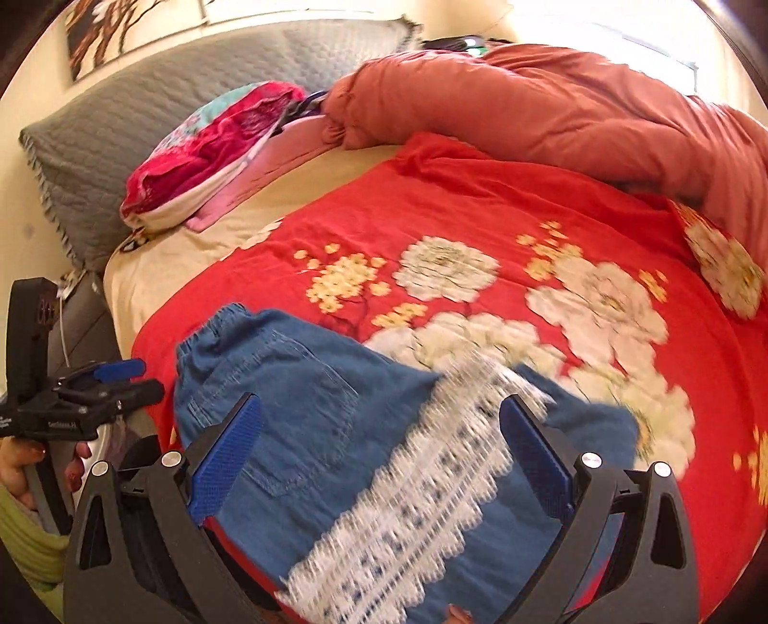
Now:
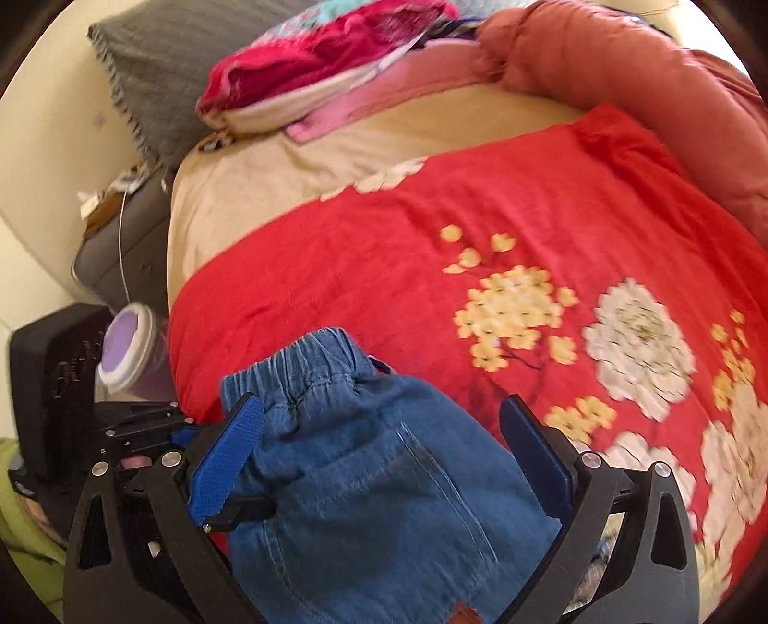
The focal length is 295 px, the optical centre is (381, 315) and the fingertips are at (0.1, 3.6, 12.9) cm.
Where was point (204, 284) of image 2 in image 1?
[152, 326]
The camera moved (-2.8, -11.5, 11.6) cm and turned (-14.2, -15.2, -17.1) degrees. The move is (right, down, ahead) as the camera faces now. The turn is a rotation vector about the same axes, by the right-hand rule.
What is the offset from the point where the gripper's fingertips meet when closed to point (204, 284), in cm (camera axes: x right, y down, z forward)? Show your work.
In image 1: (152, 326)
Lens distortion: too large to triangulate
Depth ≈ 24.5 cm
Right of the camera ≈ -16.9 cm
Down from the camera ≈ -2.9 cm
From the fingertips = (right, down, depth) − fingertips = (-16.9, -2.9, 24.5) − (0.1, 3.6, 12.9) = (-17.0, -6.5, 11.6) cm
Between the fingers? no
